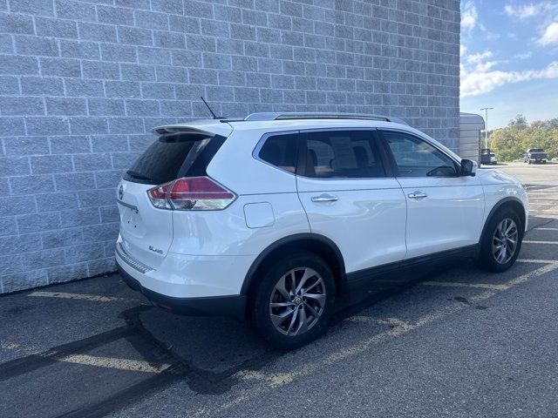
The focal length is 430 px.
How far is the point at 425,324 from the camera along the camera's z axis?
3.85 metres

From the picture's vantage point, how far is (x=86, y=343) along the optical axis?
3748 mm

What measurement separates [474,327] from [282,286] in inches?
70.2

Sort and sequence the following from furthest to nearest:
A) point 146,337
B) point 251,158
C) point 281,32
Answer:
point 281,32 → point 146,337 → point 251,158

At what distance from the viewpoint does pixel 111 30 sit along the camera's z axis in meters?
5.31

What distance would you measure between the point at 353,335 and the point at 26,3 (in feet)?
16.5

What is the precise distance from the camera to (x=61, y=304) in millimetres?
4691

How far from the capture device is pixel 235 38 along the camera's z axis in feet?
20.5

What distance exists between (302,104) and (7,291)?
498 cm

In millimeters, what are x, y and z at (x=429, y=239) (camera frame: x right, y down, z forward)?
(1516, 303, 4289)

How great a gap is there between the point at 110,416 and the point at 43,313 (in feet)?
7.30

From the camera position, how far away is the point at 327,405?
9.02ft

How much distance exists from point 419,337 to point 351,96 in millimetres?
5245

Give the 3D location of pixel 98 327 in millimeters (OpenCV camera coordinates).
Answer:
(-1711, 1131, 4043)

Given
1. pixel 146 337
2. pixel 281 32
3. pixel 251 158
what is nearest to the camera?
pixel 251 158

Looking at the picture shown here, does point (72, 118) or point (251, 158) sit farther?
point (72, 118)

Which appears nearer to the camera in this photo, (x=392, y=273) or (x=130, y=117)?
(x=392, y=273)

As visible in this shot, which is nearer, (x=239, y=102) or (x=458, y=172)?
(x=458, y=172)

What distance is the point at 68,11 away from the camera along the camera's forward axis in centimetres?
504

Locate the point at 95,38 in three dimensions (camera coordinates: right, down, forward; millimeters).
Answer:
(-2254, -2094, 5227)

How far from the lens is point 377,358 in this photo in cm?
330

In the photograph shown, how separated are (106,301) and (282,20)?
4883mm

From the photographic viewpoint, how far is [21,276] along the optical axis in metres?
5.10
